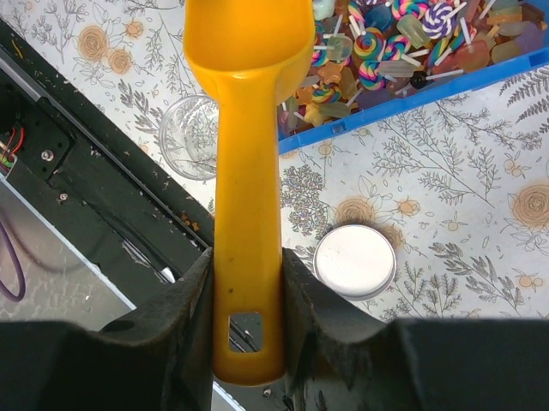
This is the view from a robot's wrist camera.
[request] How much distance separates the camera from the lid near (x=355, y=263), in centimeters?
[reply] 40.2
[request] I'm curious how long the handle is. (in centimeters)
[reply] 9.3
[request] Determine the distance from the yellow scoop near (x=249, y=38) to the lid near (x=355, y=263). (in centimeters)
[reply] 32.2
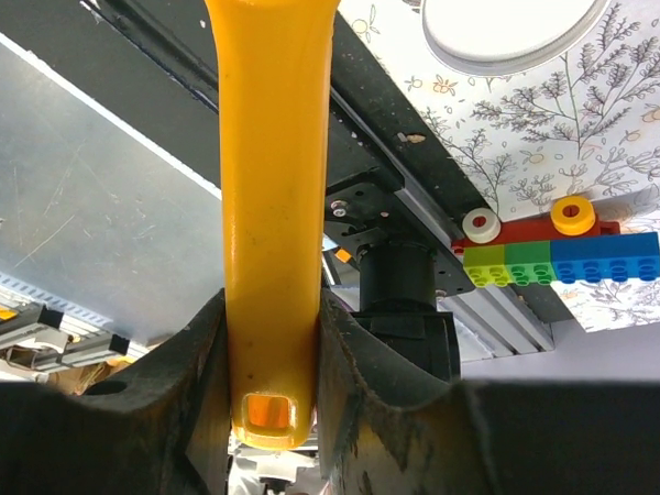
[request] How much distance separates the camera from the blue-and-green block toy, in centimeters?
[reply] 32.4
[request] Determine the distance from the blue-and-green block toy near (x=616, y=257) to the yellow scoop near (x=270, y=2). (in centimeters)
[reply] 34.0
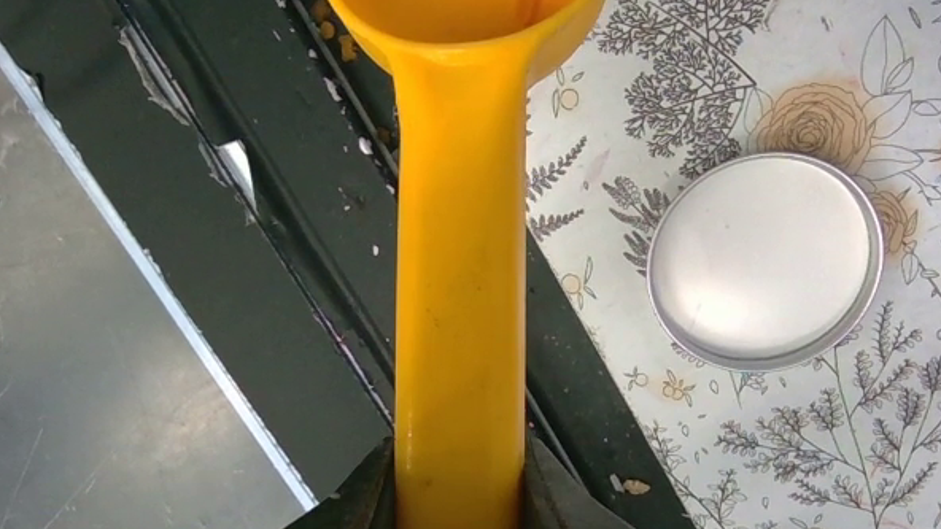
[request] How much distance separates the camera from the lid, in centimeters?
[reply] 27.1
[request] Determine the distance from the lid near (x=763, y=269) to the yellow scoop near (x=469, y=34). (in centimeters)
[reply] 19.1
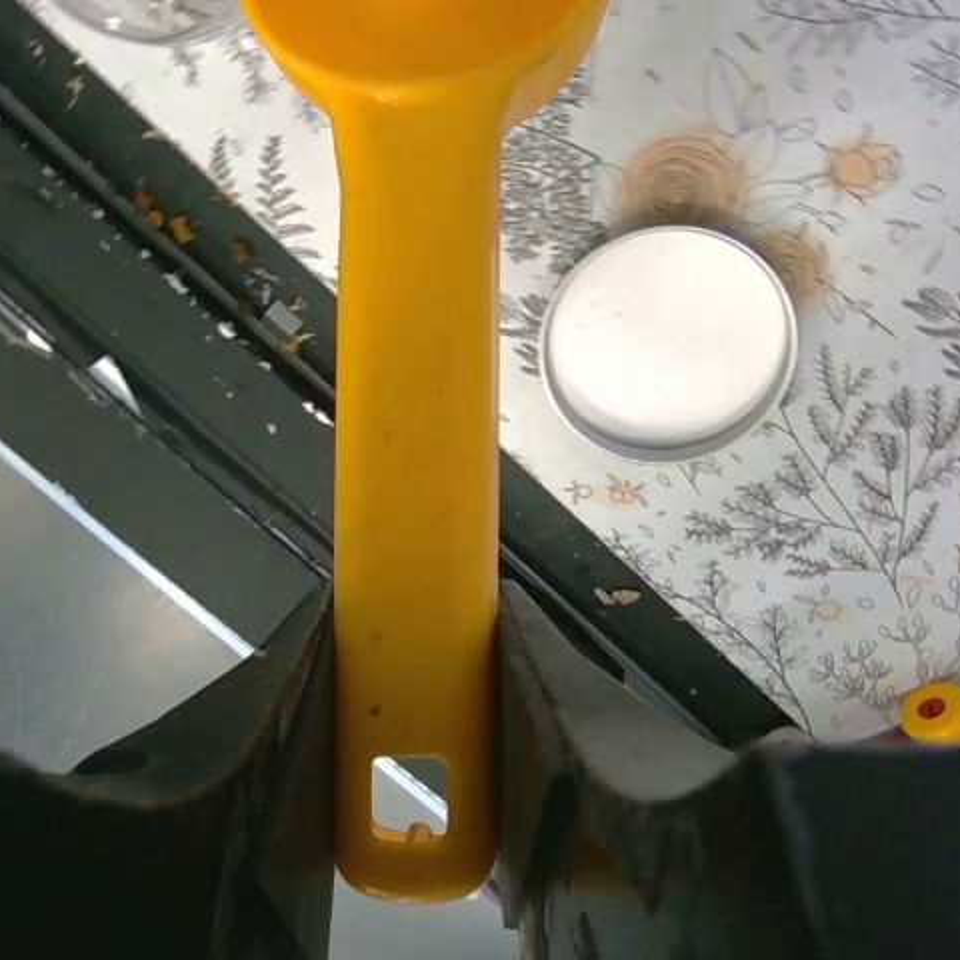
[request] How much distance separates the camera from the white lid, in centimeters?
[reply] 30.1
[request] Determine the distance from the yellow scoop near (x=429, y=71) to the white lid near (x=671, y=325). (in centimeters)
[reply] 20.5
